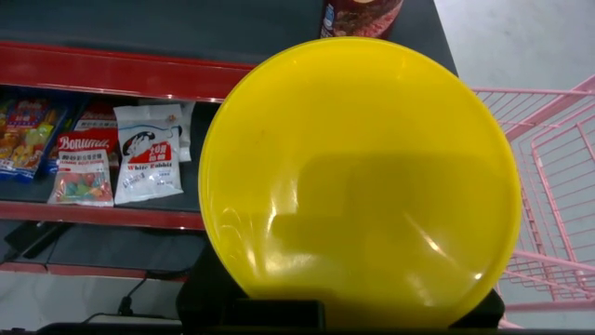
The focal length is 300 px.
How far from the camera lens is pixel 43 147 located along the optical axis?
65.8 cm

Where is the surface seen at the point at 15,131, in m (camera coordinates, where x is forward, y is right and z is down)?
(0.664, -0.615, -0.088)

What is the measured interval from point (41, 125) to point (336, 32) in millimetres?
736

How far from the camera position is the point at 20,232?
3.098 ft

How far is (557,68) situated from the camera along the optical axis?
1873mm

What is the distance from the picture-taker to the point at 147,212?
64.4cm

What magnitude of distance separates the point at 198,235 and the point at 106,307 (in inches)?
14.69

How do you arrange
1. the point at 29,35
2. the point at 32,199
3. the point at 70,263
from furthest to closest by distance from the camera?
the point at 70,263, the point at 32,199, the point at 29,35

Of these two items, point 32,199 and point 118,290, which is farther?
point 118,290

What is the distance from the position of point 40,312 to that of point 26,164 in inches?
24.92

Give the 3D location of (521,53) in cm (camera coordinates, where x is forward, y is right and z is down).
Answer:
(190.4, 143.9, -75.2)

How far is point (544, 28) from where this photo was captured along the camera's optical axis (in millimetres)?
2043

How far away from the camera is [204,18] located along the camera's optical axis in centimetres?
31.1

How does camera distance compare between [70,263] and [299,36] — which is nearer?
[299,36]

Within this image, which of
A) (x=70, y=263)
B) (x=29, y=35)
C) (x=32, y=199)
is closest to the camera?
(x=29, y=35)

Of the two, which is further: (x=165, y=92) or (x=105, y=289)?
(x=105, y=289)

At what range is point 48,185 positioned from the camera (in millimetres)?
644

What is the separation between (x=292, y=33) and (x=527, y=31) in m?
2.45

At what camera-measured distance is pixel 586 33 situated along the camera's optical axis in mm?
2067

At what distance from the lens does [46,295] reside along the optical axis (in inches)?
39.23

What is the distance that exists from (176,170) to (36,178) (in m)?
0.29

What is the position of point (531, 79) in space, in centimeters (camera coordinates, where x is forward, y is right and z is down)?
(180.7, 142.7, -55.6)

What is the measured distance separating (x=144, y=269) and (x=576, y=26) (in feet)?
9.83
